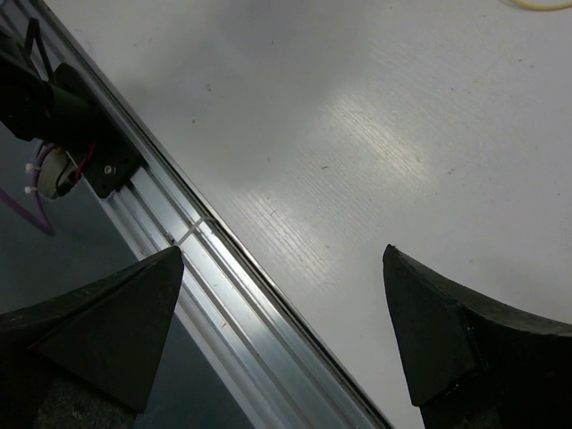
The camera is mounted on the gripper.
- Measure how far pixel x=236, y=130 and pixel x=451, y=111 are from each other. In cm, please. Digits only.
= 20.5
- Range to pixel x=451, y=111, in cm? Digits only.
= 29.6
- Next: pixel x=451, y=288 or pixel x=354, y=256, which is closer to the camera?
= pixel x=451, y=288
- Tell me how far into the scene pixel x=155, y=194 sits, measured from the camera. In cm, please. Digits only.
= 38.9
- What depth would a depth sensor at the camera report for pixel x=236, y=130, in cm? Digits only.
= 36.5
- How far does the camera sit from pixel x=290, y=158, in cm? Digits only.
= 34.0
